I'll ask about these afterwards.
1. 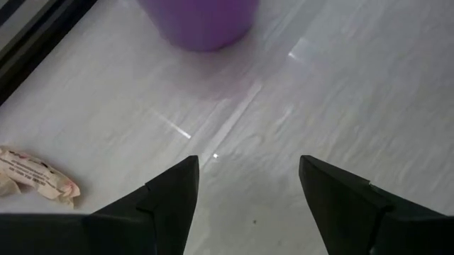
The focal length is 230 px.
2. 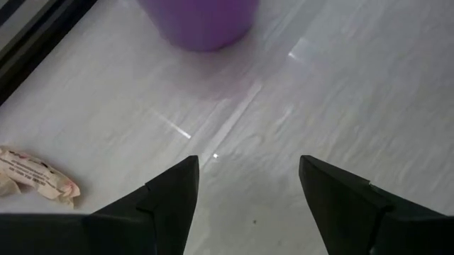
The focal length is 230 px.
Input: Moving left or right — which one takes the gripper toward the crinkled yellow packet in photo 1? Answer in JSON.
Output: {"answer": "left"}
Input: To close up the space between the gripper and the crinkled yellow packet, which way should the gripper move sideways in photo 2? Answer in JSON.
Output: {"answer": "left"}
